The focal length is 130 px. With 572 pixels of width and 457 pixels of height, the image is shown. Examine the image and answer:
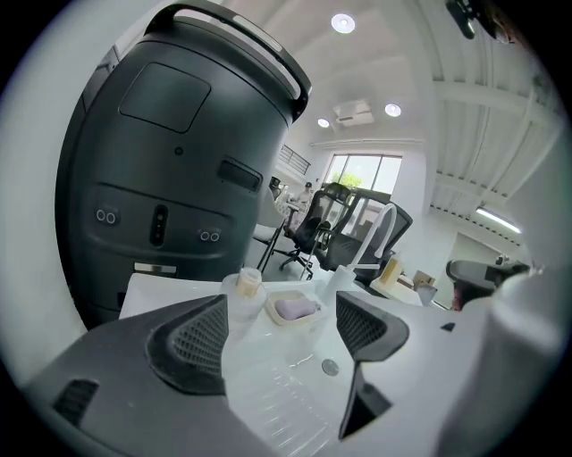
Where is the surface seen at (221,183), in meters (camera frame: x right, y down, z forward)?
(-0.129, -0.094, 0.259)

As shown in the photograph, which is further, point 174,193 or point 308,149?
point 308,149

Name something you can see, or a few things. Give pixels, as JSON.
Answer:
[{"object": "bottle", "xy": [243, 292]}, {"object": "soap dish", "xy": [292, 309]}]

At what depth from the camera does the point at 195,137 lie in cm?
19.2

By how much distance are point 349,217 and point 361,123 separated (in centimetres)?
566.1

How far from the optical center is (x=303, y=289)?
33.1 cm

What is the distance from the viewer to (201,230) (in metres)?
0.266

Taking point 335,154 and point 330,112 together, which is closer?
point 330,112

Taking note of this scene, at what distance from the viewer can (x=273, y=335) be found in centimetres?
19.5

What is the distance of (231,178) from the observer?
0.273 meters

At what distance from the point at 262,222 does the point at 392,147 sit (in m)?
5.750

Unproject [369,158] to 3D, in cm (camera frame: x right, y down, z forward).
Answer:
(353.8, -288.9, 465.2)

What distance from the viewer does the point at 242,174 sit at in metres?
0.286

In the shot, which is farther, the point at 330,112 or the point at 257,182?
the point at 330,112

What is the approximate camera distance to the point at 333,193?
125.9 centimetres

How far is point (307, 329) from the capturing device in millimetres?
230

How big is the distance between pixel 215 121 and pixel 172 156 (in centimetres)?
10.3

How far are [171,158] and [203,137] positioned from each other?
69mm
